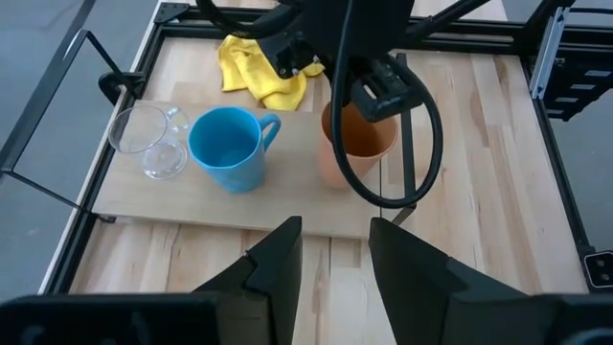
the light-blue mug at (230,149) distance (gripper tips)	372 millimetres.
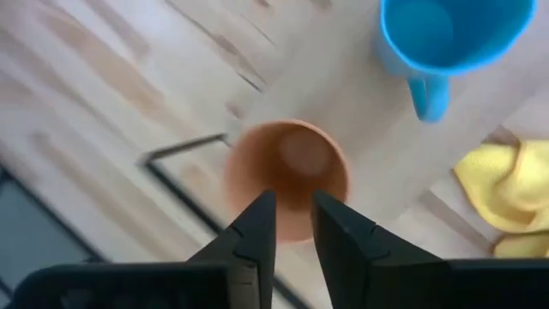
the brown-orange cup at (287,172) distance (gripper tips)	170 millimetres.
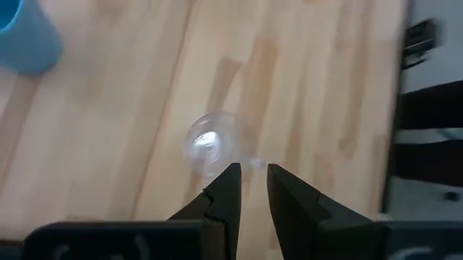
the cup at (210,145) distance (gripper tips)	213 millimetres.
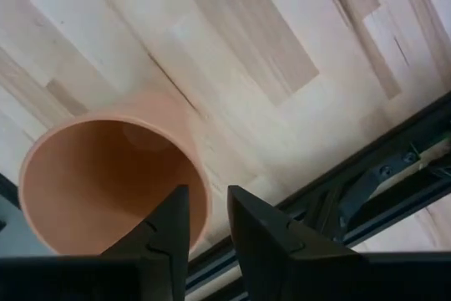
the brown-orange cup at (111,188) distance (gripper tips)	99 millimetres.
